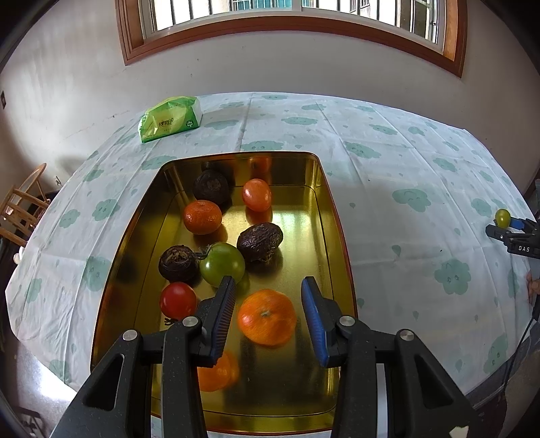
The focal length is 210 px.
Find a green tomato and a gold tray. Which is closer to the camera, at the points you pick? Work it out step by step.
Green tomato: pixel (223, 260), depth: about 15.2 cm
Gold tray: pixel (282, 393), depth: about 11.5 cm
Comparison: 11.5 < 15.2
Answer: gold tray
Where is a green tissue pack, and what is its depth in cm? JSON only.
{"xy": [177, 114], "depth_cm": 34.2}
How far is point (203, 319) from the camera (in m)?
0.078
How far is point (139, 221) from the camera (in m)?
0.168
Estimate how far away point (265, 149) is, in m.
0.303
